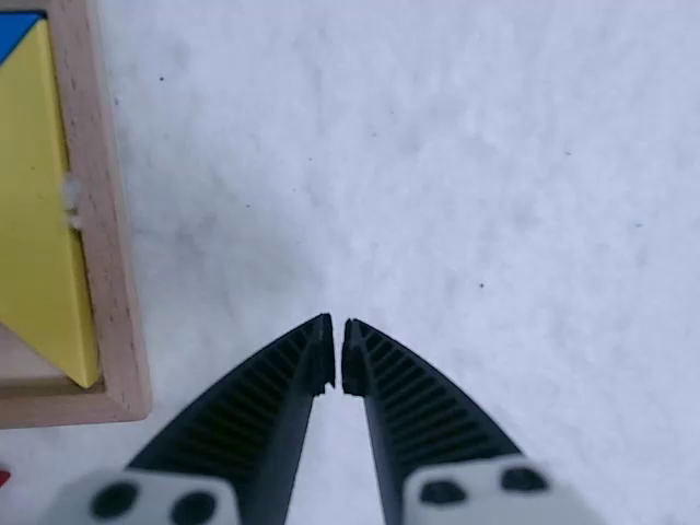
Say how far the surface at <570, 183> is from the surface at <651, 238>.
3.2 cm.

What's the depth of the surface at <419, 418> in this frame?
9.4 cm.

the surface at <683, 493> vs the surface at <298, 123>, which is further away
The surface at <683, 493>.

